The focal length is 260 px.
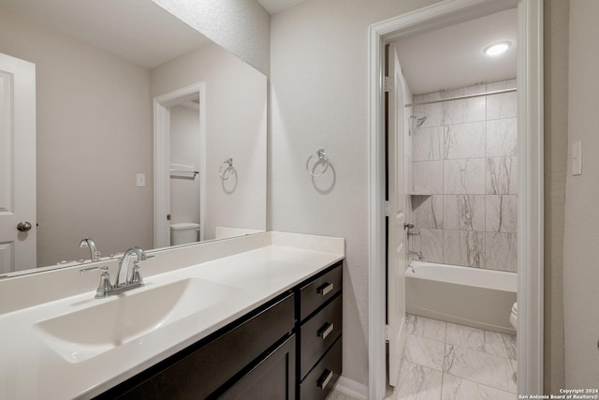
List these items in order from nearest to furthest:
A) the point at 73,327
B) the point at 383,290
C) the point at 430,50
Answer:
the point at 73,327 < the point at 383,290 < the point at 430,50

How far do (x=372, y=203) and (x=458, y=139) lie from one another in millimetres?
2208

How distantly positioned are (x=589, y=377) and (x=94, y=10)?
218 cm

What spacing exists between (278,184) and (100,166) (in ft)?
3.28

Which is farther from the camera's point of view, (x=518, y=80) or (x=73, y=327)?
(x=518, y=80)

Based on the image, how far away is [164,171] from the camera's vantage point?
1.19m

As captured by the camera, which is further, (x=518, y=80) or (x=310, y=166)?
(x=310, y=166)

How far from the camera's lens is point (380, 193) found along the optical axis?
1.43 meters

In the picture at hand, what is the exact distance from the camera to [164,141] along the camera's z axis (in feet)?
3.88

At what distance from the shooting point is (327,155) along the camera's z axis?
1.59m

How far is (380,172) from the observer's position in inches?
56.3

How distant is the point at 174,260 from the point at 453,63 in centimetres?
275

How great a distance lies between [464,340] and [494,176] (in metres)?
1.74

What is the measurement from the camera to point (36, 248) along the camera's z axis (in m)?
0.84

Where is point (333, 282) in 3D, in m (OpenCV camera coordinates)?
(0.19, 0.45, 1.43)

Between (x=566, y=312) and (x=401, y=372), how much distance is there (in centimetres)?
104

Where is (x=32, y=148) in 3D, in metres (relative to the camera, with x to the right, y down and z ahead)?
(-0.84, -0.16, 0.81)

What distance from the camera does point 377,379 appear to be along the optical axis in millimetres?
1422

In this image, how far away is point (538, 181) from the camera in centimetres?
109

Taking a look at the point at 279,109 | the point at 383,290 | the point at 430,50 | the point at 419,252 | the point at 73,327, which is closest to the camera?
the point at 73,327

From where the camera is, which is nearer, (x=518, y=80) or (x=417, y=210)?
(x=518, y=80)

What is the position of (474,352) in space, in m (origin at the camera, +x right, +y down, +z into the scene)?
(1.30, 1.13, 1.93)

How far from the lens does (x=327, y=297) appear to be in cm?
136
